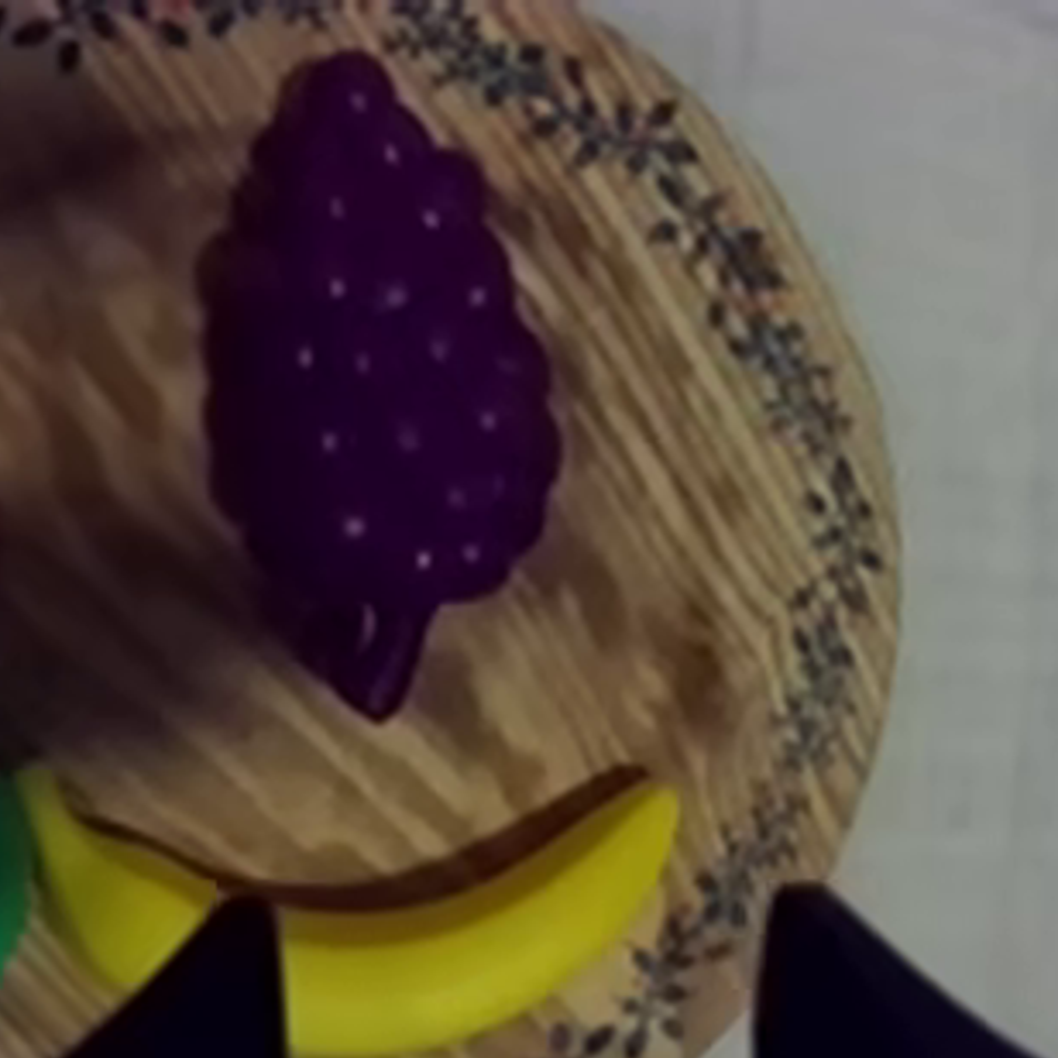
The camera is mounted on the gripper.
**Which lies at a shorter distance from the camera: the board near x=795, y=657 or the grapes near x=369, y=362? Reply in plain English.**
Of the board near x=795, y=657 and the grapes near x=369, y=362, the shallower in depth is the grapes.

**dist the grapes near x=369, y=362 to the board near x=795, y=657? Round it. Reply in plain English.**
From the grapes near x=369, y=362 to the board near x=795, y=657 it is 6 in.

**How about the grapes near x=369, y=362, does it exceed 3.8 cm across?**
yes

